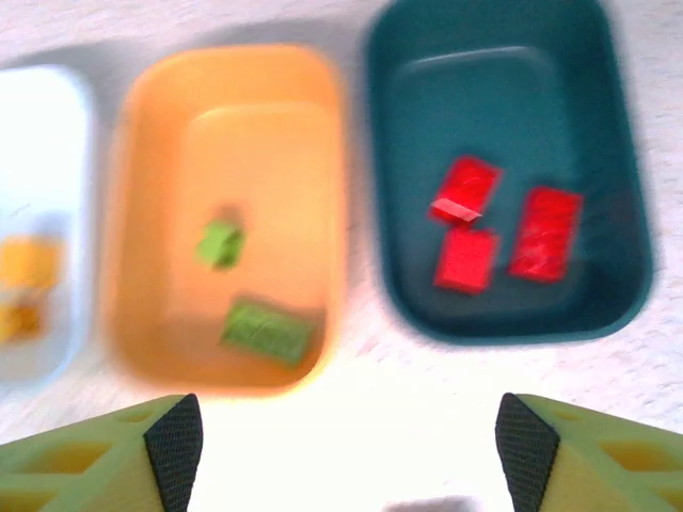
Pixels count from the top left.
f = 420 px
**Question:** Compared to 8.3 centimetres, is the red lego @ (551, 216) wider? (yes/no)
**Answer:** no

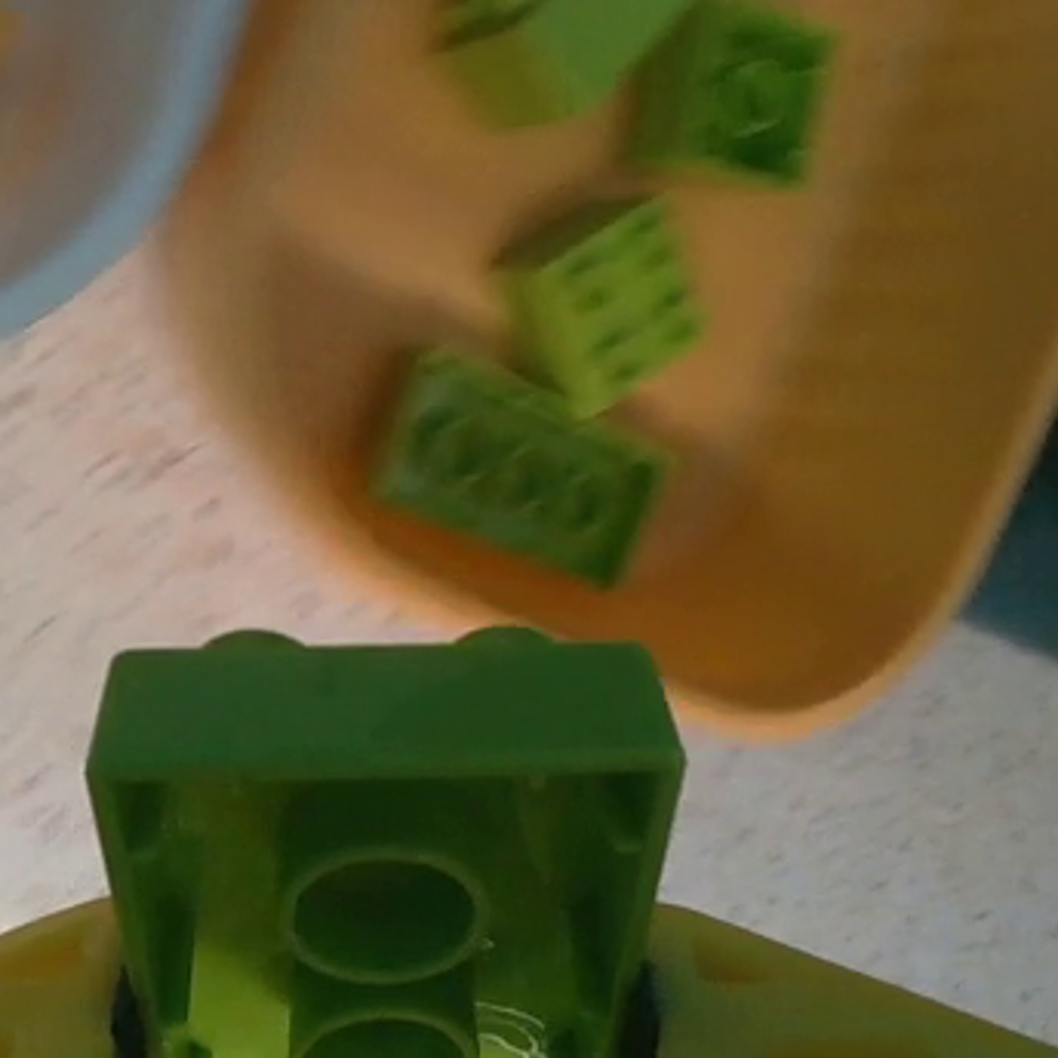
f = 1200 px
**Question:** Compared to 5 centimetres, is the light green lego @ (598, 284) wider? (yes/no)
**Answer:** no

